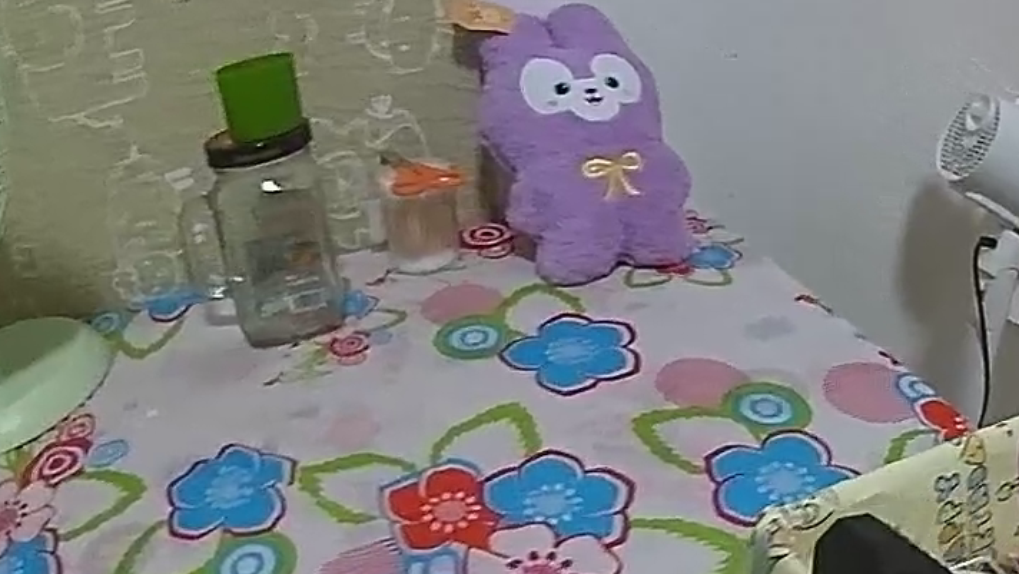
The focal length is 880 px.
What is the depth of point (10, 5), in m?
0.499
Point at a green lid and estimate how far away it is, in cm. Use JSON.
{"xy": [259, 98], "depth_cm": 49.7}
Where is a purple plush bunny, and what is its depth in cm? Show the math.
Location: (590, 152)
Edge pixels: (499, 169), (663, 123)
Span in pixels = sqrt((663 - 499)**2 + (169 - 123)**2) = 170 px
True span ~ 12.7 cm
Distance = focal length * true span / span in pixels = 880 * 12.7 / 170 = 65.7 cm
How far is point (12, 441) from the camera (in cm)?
48.7
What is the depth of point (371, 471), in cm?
45.4
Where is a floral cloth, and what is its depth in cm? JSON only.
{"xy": [304, 497], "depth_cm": 43.8}
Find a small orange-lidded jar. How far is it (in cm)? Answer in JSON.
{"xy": [421, 216], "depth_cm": 63.3}
